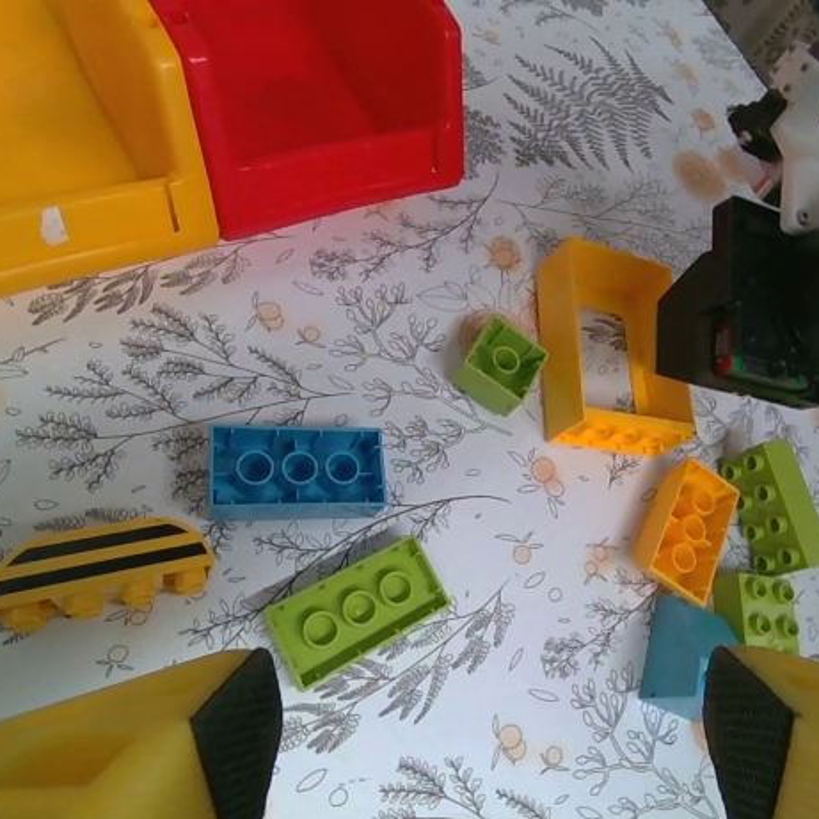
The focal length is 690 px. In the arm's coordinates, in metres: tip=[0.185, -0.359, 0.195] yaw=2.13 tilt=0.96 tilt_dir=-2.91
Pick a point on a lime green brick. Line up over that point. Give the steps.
Lime green brick: at (501, 365)
Where the gripper would land: (284, 725)
Gap right in the image ≈ 0.080 m
Gap up in the image ≈ 0.152 m
Image right, in the arm's axes = (cos(yaw), sin(yaw)) = (cos(2.13), sin(2.13)) = (-0.531, 0.848)
Image up, in the arm's axes = (-sin(yaw), cos(yaw)) = (-0.848, -0.531)
Move = gap right · image right + gap up · image up = 0.080 · (-0.531, 0.848) + 0.152 · (-0.848, -0.531) = (-0.171, -0.013) m
New position = tip + move = (0.185, -0.359) + (-0.171, -0.013) = (0.014, -0.372) m
Distance to move = √((-0.171)² + (-0.013)²) = 0.171 m
Lined up before moving (within 0.02 m)? 0.171 ≥ 0.02, so no
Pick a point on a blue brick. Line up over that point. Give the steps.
Blue brick: at (269, 471)
Where the gripper would land: (284, 725)
Gap right in the image ≈ -0.017 m
Gap up in the image ≈ 0.085 m
Image right, in the arm's axes = (cos(yaw), sin(yaw)) = (cos(2.13), sin(2.13)) = (-0.531, 0.848)
Image up, in the arm's axes = (-sin(yaw), cos(yaw)) = (-0.848, -0.531)
Move = gap right · image right + gap up · image up = -0.017 · (-0.531, 0.848) + 0.085 · (-0.848, -0.531) = (-0.063, -0.060) m
New position = tip + move = (0.185, -0.359) + (-0.063, -0.060) = (0.122, -0.419) m
Distance to move = √((-0.063)² + (-0.060)²) = 0.087 m
Lined up before moving (within 0.02 m)? 0.087 ≥ 0.02, so no
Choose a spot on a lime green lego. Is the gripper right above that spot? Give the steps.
Lime green lego: at (333, 622)
Where the gripper would land: (284, 725)
Gap right in the image ≈ 0.012 m
Gap up in the image ≈ 0.035 m
Image right, in the arm's axes = (cos(yaw), sin(yaw)) = (cos(2.13), sin(2.13)) = (-0.531, 0.848)
Image up, in the arm's axes = (-sin(yaw), cos(yaw)) = (-0.848, -0.531)
Move = gap right · image right + gap up · image up = 0.012 · (-0.531, 0.848) + 0.035 · (-0.848, -0.531) = (-0.036, -0.008) m
New position = tip + move = (0.185, -0.359) + (-0.036, -0.008) = (0.149, -0.367) m
Distance to move = √((-0.036)² + (-0.008)²) = 0.037 m
Lined up (within 0.02 m)? 0.037 ≥ 0.02, so no
